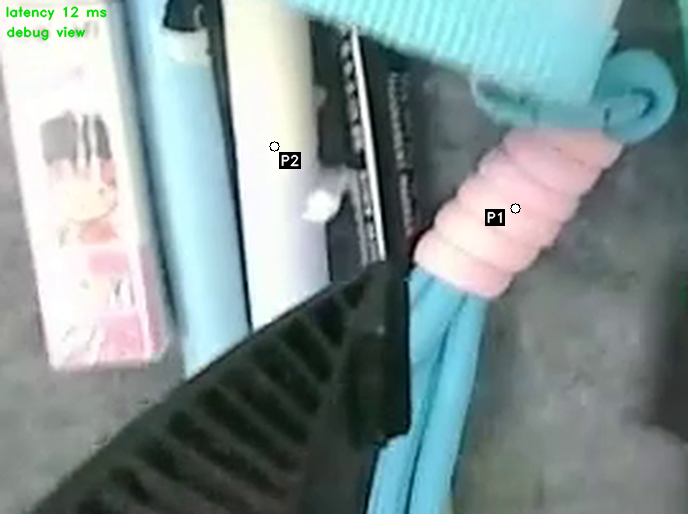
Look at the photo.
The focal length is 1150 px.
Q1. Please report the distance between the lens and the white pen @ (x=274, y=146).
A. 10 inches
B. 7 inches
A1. B

